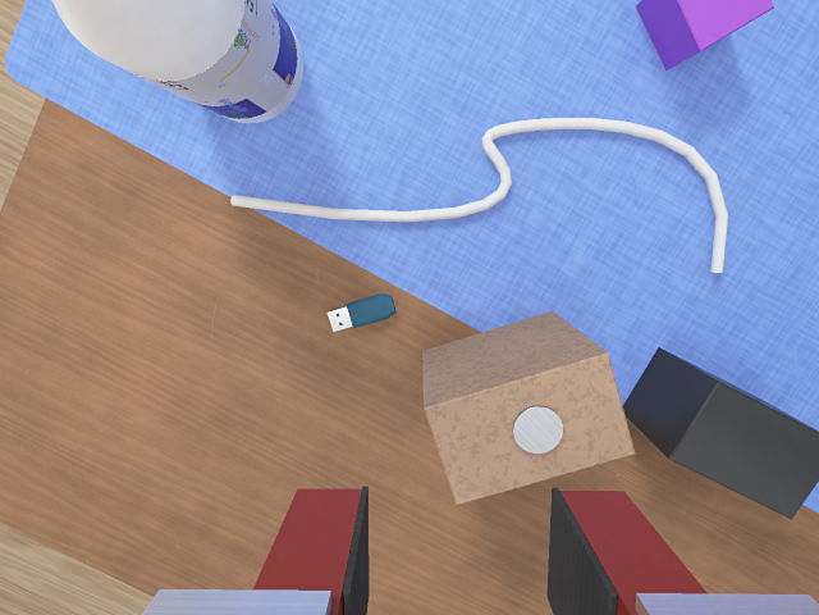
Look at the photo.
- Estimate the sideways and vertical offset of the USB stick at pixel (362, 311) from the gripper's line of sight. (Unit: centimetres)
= left by 4 / up by 1
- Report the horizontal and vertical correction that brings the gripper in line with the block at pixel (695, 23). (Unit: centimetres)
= right by 12 / up by 15
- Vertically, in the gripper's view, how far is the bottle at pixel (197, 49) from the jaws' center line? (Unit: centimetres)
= up by 12
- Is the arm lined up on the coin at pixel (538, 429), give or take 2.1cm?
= no
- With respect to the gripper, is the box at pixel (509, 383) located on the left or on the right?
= right
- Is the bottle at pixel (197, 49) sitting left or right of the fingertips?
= left
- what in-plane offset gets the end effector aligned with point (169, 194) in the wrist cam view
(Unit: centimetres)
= left by 14 / up by 8
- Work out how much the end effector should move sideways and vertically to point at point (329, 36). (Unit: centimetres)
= left by 5 / up by 16
